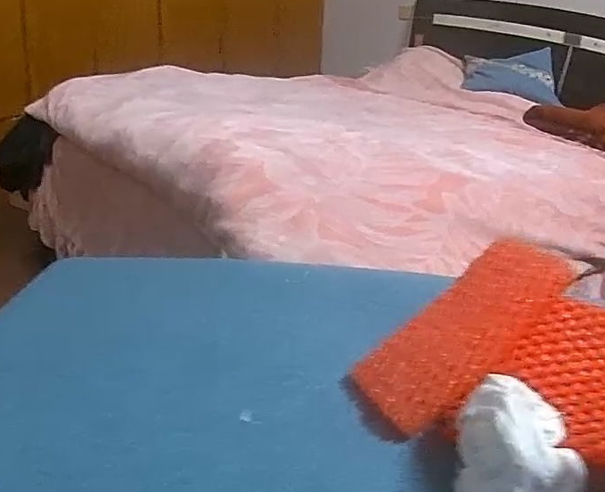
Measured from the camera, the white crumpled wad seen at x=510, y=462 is 19.5 centimeters away.
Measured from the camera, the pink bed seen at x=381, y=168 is 68.7 centimeters away.
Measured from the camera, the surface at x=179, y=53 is 302.1 centimeters away.
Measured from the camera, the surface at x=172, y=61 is 301.1 centimeters away.
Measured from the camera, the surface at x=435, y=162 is 76.5 centimeters away.
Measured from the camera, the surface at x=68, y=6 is 253.9 centimeters away.
